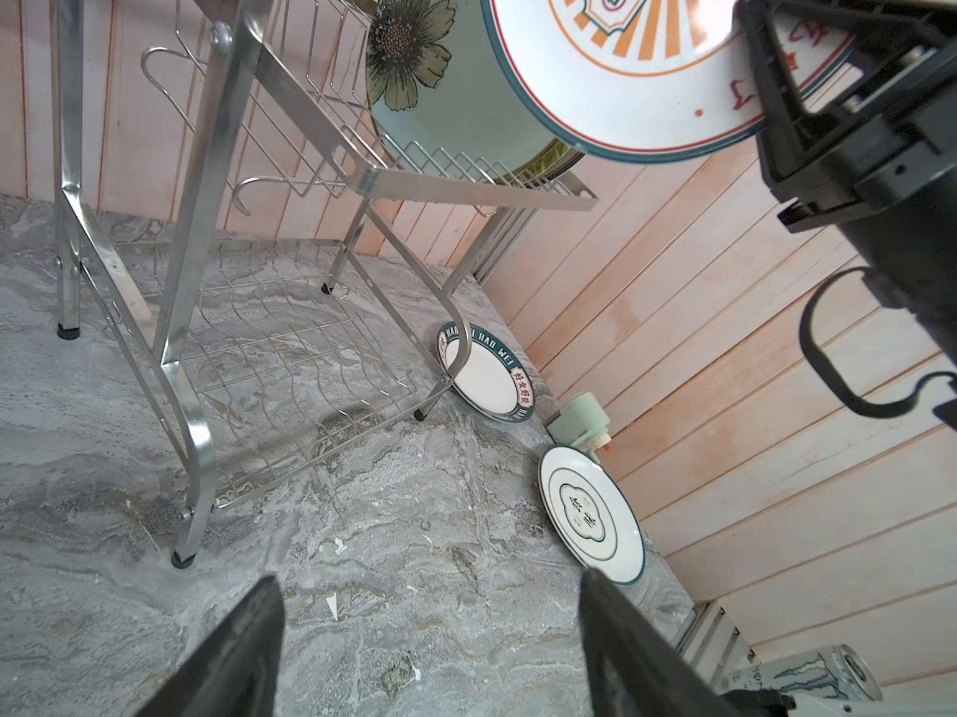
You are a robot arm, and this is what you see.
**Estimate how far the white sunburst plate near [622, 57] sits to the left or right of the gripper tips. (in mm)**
right by 98 millimeters

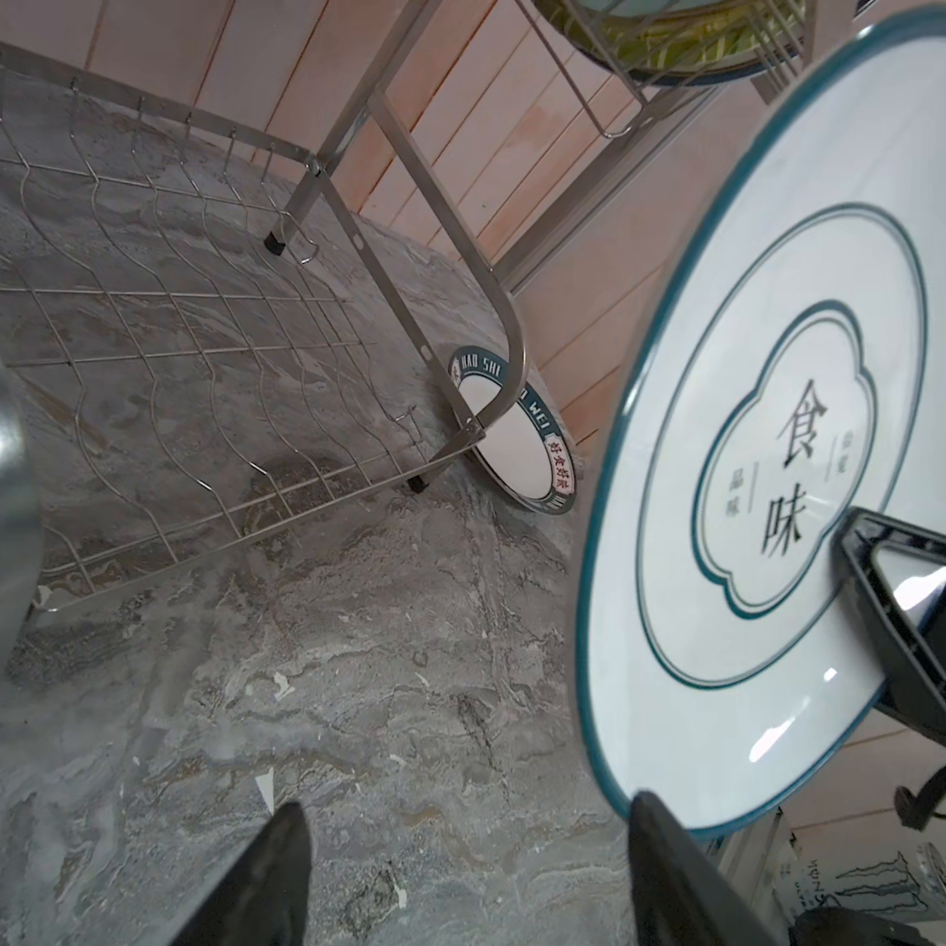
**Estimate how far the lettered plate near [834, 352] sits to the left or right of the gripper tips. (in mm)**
right by 104 millimeters

